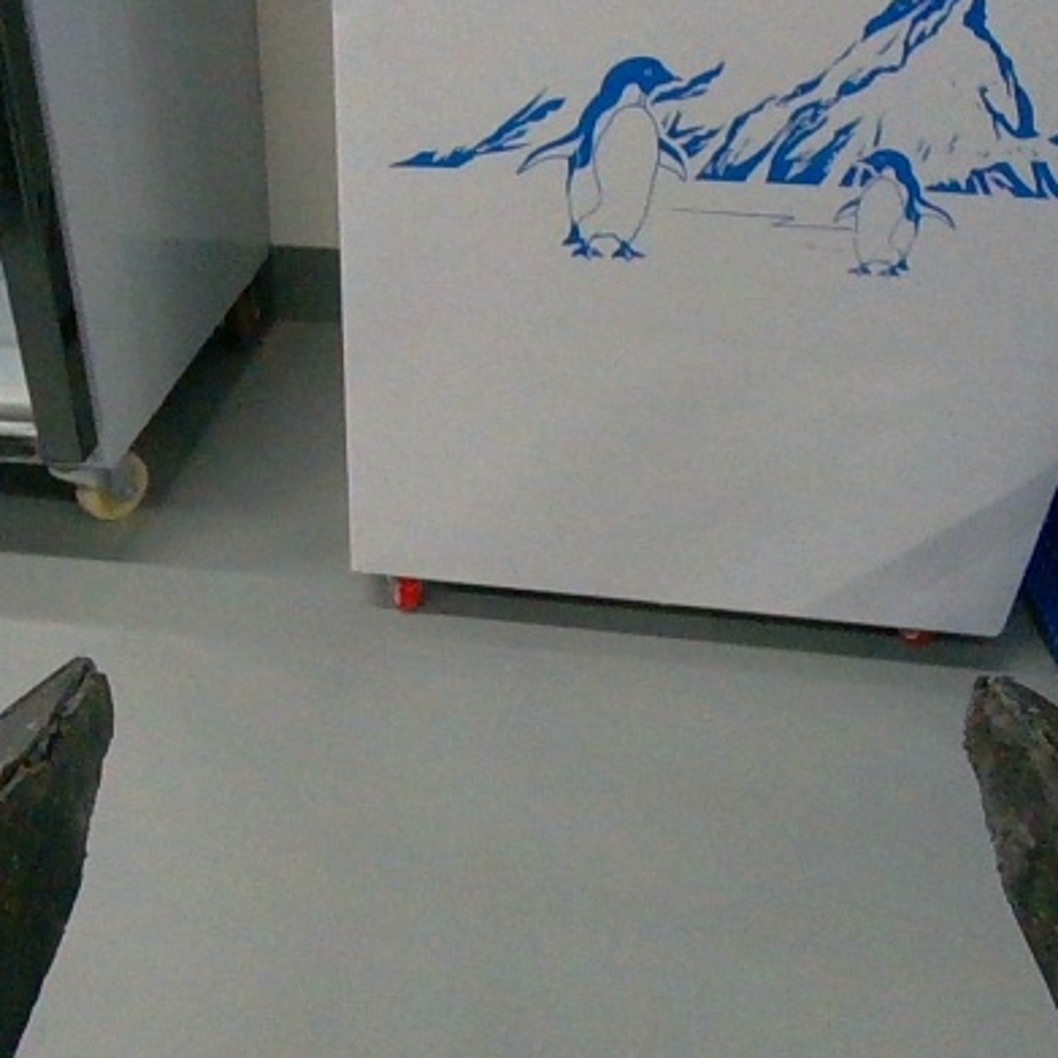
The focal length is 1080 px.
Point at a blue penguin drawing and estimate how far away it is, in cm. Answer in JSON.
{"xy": [888, 209], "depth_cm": 67.9}
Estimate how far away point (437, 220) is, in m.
0.729
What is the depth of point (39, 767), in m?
0.084
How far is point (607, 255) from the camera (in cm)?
72.5
